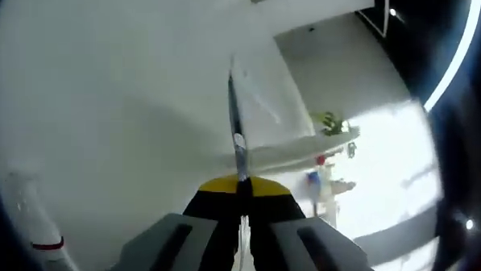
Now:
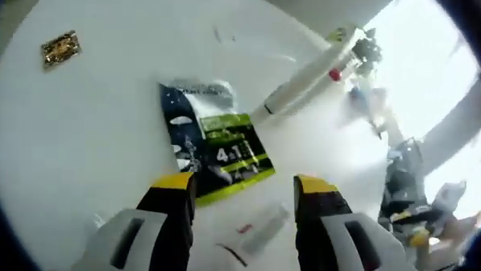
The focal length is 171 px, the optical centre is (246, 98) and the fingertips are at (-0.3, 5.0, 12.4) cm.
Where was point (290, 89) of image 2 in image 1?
[279, 156]
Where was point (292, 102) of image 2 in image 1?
[274, 166]
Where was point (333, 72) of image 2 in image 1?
[320, 157]
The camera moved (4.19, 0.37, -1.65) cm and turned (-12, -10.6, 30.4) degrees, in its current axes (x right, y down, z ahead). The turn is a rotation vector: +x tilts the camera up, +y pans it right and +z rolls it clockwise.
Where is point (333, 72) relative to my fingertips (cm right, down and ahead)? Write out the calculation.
In image 1: (320, 157)
Lens distortion: too large to triangulate
Depth by eye: about 20.7 cm
Right of the camera: about 11.7 cm
Down from the camera: about -3.5 cm
From the fingertips = (right, down, depth) - fingertips = (11.7, -3.5, 20.7) - (-0.3, 5.0, 12.4) = (12.0, -8.5, 8.3) cm
Would the fingertips close on that exact spot? no
